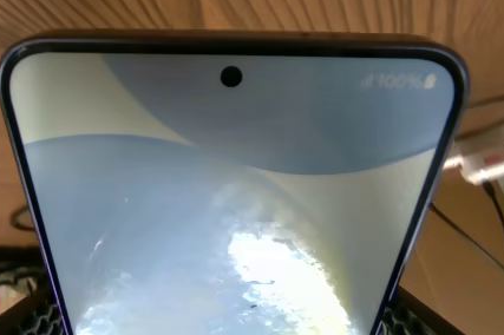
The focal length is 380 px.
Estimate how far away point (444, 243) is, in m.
0.90
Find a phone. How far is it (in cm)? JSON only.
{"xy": [230, 153], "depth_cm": 7.0}
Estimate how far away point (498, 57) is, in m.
0.28
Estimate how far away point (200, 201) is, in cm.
7.5
